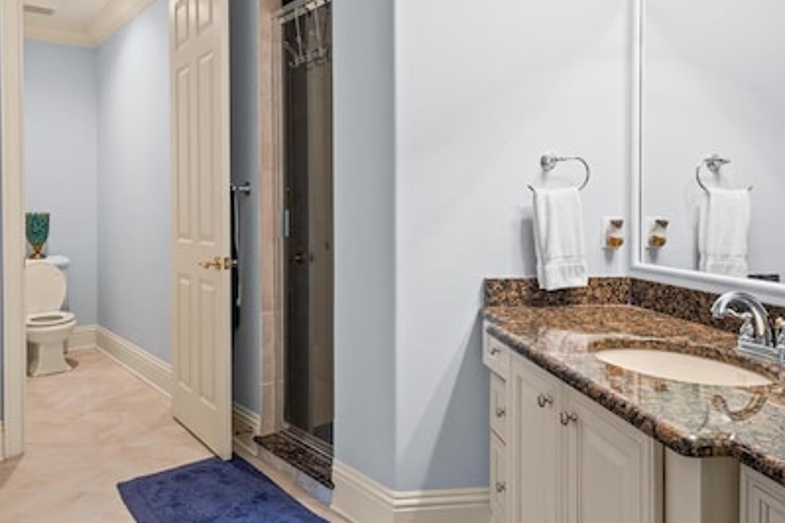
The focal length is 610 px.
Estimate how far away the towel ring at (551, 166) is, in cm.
209.4
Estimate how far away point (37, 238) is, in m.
4.473
